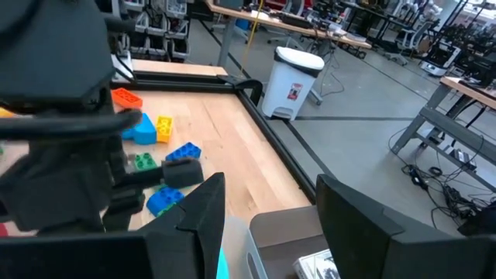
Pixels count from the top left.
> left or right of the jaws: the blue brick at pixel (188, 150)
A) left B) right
A
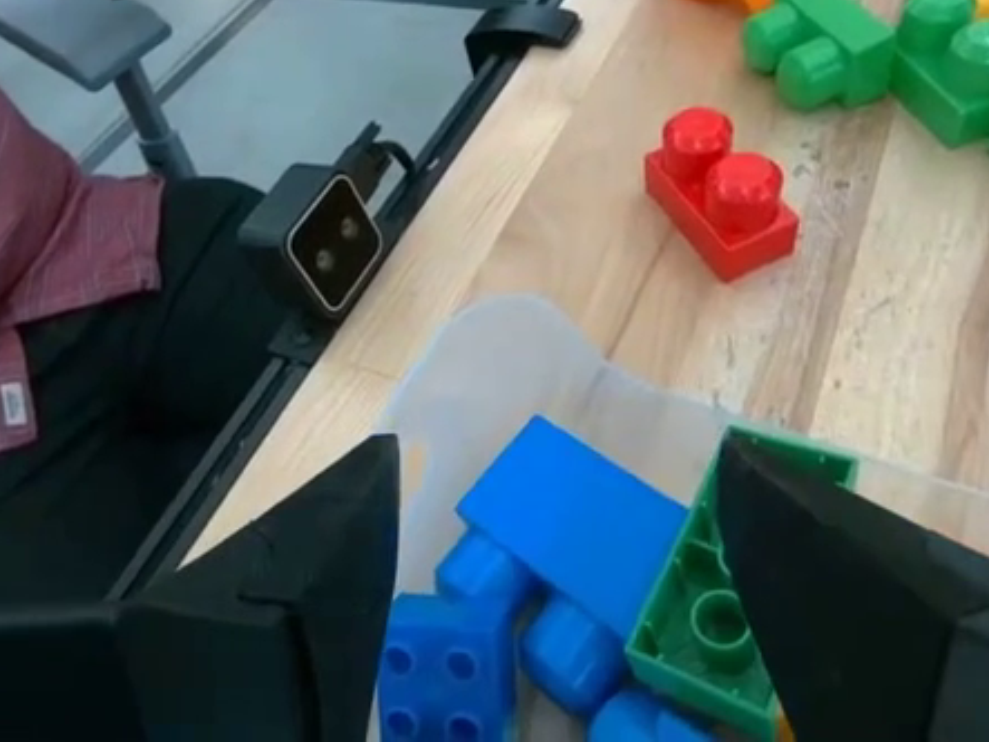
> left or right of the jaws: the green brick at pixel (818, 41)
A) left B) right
B
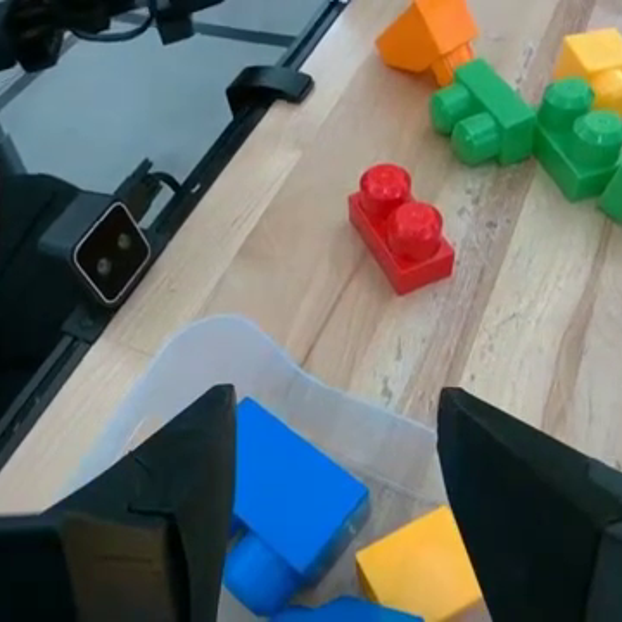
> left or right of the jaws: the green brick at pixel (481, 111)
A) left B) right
B
